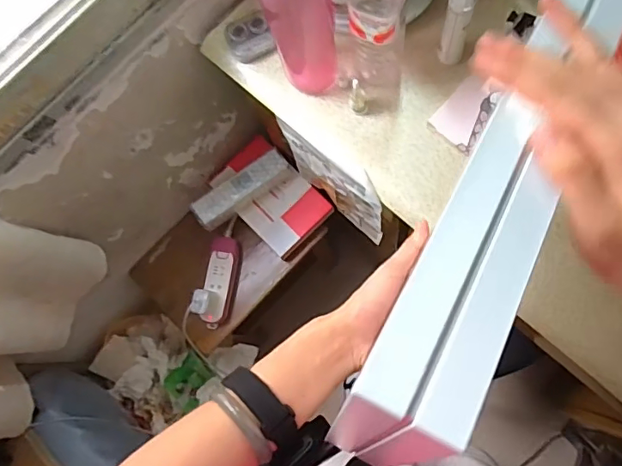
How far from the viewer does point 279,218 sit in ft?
3.293

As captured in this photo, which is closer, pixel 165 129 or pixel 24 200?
pixel 24 200

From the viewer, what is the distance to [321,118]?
0.690 m

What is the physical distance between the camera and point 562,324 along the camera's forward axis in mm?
587

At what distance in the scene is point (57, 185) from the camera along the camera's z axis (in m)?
0.751

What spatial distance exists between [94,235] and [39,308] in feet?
0.495

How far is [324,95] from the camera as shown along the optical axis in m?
0.691

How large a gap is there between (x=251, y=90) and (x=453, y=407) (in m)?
0.602

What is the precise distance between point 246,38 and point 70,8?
0.691ft

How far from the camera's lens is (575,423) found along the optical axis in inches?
47.14

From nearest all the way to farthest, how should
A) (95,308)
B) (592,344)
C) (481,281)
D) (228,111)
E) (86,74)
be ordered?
(481,281) → (592,344) → (86,74) → (228,111) → (95,308)

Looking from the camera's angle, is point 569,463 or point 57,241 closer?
point 57,241

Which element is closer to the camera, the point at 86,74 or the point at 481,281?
the point at 481,281

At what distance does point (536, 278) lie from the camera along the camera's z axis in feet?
1.955

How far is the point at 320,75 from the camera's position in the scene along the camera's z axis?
66.9 centimetres

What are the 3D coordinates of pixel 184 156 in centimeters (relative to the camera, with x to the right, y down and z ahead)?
(-21.6, -13.2, 92.5)

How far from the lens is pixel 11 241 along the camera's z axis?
0.694 metres

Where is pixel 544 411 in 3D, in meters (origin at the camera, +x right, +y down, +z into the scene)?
(0.561, 0.429, 1.172)

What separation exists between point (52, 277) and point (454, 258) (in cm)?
71.6

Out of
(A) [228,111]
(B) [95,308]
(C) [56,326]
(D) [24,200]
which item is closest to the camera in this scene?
(D) [24,200]

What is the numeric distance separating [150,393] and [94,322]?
20.9 centimetres

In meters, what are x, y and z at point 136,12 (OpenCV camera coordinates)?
(-0.205, -0.263, 0.644)

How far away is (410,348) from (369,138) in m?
0.488
